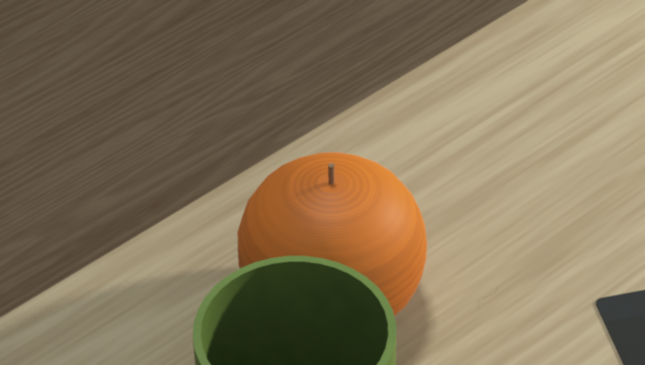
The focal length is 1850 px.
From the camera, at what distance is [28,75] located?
2.12 m

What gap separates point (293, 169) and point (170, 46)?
138.7cm

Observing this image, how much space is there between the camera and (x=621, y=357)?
0.80 meters

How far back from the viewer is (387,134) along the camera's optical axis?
90.2 centimetres

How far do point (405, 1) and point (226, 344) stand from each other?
1520 mm

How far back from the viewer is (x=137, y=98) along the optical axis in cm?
208.7

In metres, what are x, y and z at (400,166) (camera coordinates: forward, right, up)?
(0.886, 0.037, 0.007)

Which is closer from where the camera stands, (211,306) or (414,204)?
(211,306)

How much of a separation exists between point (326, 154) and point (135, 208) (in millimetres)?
1188

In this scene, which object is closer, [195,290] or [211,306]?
[211,306]

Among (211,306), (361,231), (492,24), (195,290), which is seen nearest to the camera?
(211,306)

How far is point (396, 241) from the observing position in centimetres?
76.6

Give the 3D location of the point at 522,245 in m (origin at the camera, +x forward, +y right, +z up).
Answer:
(0.848, 0.092, -0.029)

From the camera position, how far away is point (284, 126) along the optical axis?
2051mm

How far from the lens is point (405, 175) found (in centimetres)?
88.2

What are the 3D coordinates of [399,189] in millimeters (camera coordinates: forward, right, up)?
(782, 33, -3)

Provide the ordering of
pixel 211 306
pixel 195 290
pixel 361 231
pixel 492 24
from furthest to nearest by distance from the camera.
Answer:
pixel 492 24 > pixel 195 290 > pixel 361 231 > pixel 211 306

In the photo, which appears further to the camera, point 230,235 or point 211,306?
point 230,235

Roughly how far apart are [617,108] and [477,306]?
152mm

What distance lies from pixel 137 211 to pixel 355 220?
1215mm

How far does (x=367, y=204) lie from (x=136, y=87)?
4.462 ft

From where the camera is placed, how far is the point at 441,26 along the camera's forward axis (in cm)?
217.3

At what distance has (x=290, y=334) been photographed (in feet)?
2.41
